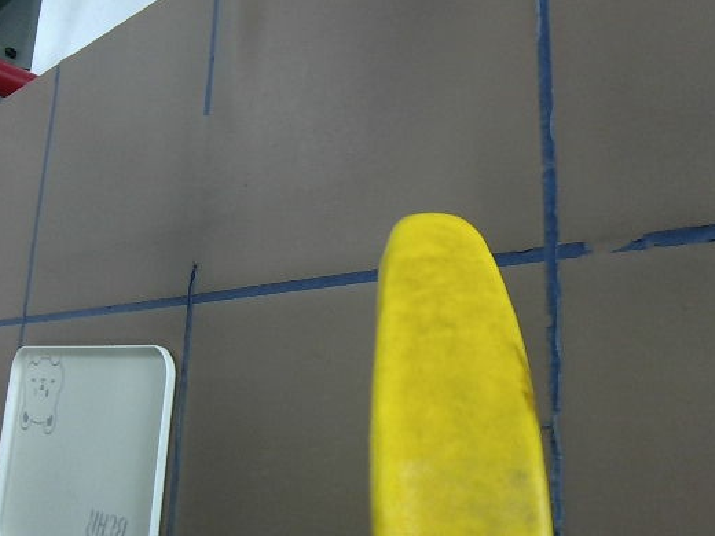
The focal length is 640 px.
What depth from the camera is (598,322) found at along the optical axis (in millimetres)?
384

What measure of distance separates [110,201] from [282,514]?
0.487m

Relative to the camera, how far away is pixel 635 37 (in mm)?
403

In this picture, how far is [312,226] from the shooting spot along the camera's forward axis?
0.572 m

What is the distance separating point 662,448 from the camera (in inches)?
13.67

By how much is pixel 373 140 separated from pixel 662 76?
233 mm

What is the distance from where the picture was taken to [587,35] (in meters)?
0.426

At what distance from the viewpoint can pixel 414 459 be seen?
119mm

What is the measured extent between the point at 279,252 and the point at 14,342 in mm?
560

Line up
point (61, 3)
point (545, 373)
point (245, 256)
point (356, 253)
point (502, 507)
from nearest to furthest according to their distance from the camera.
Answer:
point (502, 507) → point (545, 373) → point (356, 253) → point (245, 256) → point (61, 3)

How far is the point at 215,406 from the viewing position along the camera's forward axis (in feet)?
2.016

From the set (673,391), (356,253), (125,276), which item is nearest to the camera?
(673,391)

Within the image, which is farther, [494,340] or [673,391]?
[673,391]

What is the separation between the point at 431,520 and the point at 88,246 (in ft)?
2.687

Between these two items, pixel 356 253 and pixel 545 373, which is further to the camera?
pixel 356 253

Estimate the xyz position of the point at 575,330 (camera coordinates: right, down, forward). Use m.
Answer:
(0.137, 0.039, 0.393)

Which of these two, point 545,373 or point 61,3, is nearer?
point 545,373

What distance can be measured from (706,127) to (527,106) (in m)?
0.122

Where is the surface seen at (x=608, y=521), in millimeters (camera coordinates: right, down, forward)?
(146, 147, 359)

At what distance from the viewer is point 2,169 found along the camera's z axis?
3.614 feet

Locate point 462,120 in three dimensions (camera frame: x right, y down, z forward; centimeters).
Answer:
(8.0, -11.3, 48.3)

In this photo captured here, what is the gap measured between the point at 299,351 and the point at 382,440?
433 millimetres

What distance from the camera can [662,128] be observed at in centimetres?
38.1
